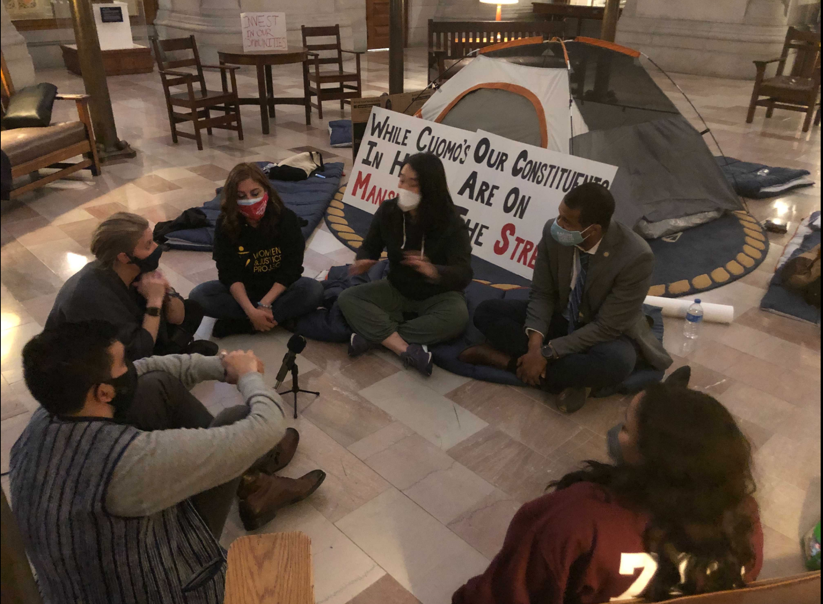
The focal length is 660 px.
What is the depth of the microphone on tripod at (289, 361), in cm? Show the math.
Edge pixels: (295, 334), (278, 388)
Actual size: about 20.1 cm
Size in pixels = sqrt((295 - 278)^2 + (388 - 334)^2) = 57 px
Distance from the camera = focal length * actual size / size in pixels = 660 * 20.1 / 57 = 232.7 cm
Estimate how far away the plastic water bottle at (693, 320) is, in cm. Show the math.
Edge pixels: (697, 298), (690, 338)
Actual size: about 19.6 cm
Size in pixels = sqrt((697 - 690)^2 + (338 - 298)^2) = 41 px
Distance from the camera = focal length * actual size / size in pixels = 660 * 19.6 / 41 = 315.5 cm
